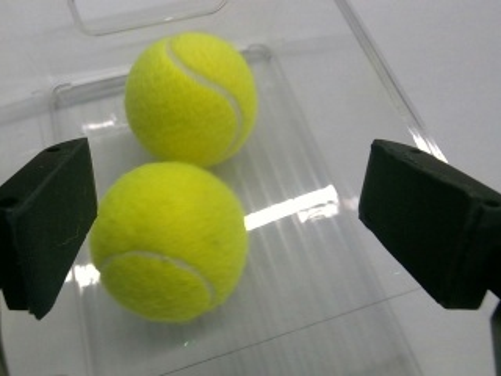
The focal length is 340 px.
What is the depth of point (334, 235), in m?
0.19
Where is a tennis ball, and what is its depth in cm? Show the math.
Position in the image: (168, 237)
Edges: (143, 315), (195, 167)
Size in pixels = √((195 − 143)² + (315 − 167)²) = 157 px
Real size ≈ 6.6 cm
Depth = focal length × real size / size in pixels = 340 × 6.6 / 157 = 14.3 cm
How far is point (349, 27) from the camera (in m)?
0.25
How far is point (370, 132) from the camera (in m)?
0.21
